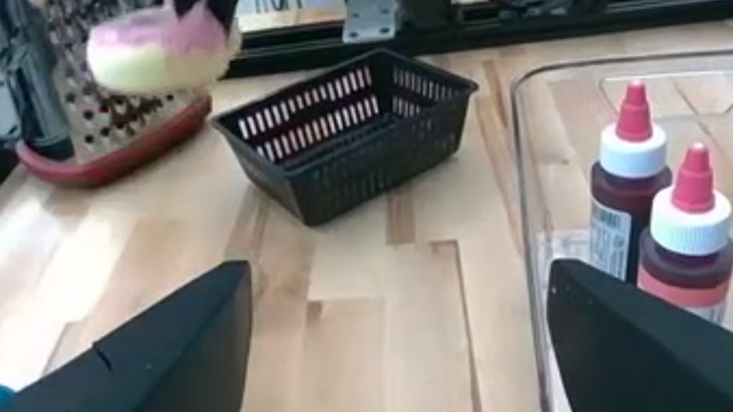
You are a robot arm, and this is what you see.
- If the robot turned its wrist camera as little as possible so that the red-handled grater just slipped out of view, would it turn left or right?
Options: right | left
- right
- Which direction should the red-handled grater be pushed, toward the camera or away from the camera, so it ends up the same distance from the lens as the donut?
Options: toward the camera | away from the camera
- toward the camera
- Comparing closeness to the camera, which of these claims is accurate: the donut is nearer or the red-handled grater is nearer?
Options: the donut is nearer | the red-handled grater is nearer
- the donut is nearer
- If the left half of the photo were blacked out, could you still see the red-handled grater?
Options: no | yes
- no
